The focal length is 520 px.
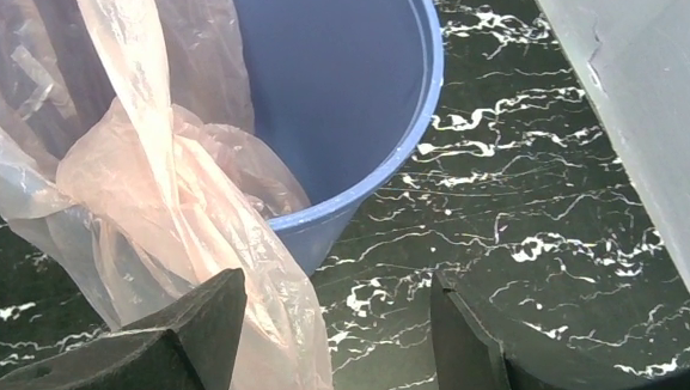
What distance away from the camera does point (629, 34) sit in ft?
2.090

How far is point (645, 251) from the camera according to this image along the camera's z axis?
588mm

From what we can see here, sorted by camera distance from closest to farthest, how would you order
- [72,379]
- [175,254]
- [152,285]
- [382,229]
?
[72,379] → [175,254] → [152,285] → [382,229]

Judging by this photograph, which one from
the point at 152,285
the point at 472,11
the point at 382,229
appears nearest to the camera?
the point at 152,285

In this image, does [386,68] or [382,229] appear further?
[382,229]

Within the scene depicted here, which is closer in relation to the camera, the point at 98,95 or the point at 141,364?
the point at 141,364

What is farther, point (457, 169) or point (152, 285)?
point (457, 169)

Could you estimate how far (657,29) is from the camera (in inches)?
23.67

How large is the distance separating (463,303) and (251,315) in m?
0.082

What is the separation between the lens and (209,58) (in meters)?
0.377

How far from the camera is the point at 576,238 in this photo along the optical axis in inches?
22.72

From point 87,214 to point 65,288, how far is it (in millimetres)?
298

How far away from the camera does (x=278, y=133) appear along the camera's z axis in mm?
497

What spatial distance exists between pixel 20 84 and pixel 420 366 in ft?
1.257

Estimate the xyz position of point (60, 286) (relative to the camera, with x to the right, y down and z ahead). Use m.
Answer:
(-0.248, 0.080, 0.453)

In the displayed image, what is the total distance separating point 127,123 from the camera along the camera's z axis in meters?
0.180

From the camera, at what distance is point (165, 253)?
0.164 metres

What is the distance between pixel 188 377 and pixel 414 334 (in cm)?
41.8

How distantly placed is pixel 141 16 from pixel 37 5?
6.00 inches

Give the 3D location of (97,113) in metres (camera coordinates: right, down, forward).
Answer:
(-0.159, -0.052, 0.340)

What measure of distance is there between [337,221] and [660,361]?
457mm

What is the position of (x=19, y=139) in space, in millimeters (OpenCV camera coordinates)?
(-158, -27, 256)

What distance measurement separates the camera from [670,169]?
59.8 centimetres
